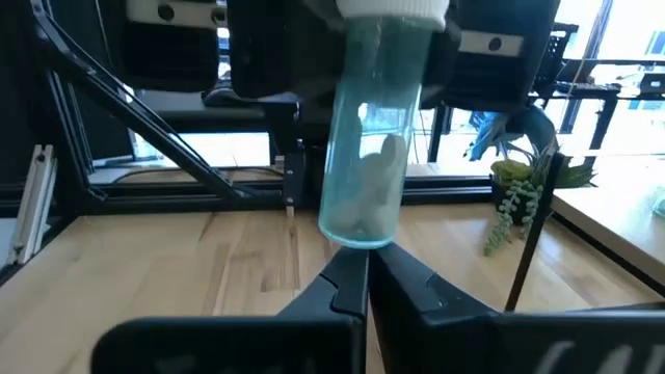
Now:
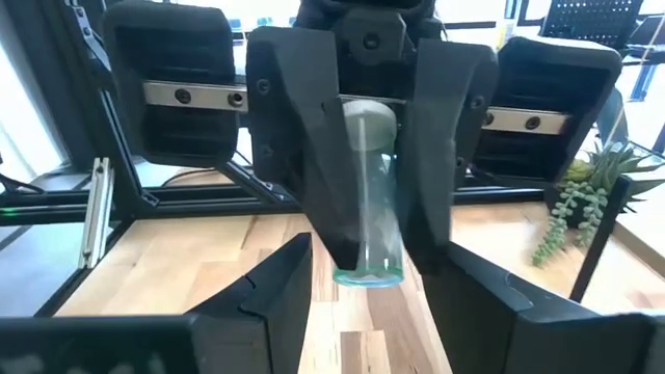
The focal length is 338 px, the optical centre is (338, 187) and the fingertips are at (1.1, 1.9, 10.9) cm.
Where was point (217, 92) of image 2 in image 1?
[201, 9]
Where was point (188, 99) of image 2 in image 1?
[171, 15]
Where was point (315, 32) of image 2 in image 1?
out of view
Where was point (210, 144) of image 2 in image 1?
[190, 72]
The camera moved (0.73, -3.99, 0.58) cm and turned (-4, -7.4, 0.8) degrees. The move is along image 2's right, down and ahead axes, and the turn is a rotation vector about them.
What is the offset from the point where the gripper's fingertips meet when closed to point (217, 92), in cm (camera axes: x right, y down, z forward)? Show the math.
Same point in image 1: (201, 9)
Lens distortion: small
Corrected for the turn = (201, 9) rotated by (4, 7.4, -0.8) degrees = (243, -12)
Disparity in y = -12 - 92 = -104 px
Pixels from centre = -12 - 187 = -199 px
Depth = (focal length * move down - pixels from centre * move ahead) / disparity = (338 * (-3.99) - (-199) * 0.58) / (-104) = (-1348.62 - (-115.42)) / (-104) = -1233.2 / (-104) = 11.9 cm
Right of the camera = (x - centre x) * depth / focal length = (217 - 338) * 11.9 / 338 = -4.3 cm
Down from the camera = (y - centre y) * depth / focal length = (92 - 187) * 11.9 / 338 = -3.3 cm
Offset = (right, down, depth) - fingertips = (-4.3, -3.3, 11.9) - (1.1, 1.9, 10.9) = (-5.4, -5.2, 1.0) cm
Between the fingers? no
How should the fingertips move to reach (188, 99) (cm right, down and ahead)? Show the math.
Same point in image 1: (171, 15)
Lens distortion: small
Corrected for the turn = (171, 15) rotated by (4, 7.4, -0.8) degrees = (215, -3)
Disparity in y = -3 - 99 = -102 px
Pixels from centre = -3 - 187 = -190 px
Depth = (focal length * move down - pixels from centre * move ahead) / disparity = (338 * (-3.99) - (-190) * 0.58) / (-102) = (-1348.62 - (-110.2)) / (-102) = -1238.42 / (-102) = 12.1 cm
Right of the camera = (x - centre x) * depth / focal length = (188 - 338) * 12.1 / 338 = -5.4 cm
Down from the camera = (y - centre y) * depth / focal length = (99 - 187) * 12.1 / 338 = -3.2 cm
Offset = (right, down, depth) - fingertips = (-5.4, -3.2, 12.1) - (1.1, 1.9, 10.9) = (-6.5, -5.1, 1.2) cm
Between the fingers? no
